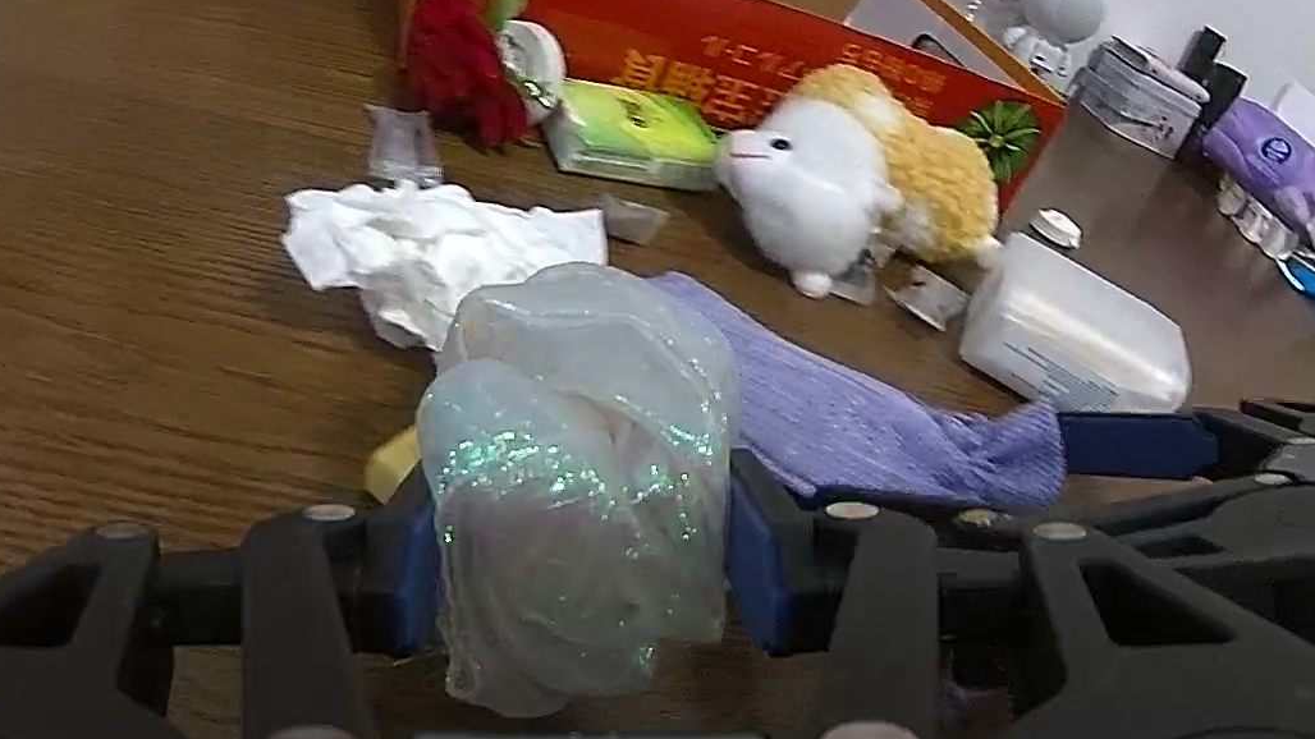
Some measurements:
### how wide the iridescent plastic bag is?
4.0 cm.

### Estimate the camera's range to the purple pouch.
70.2 cm.

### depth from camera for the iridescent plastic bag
13.2 cm.

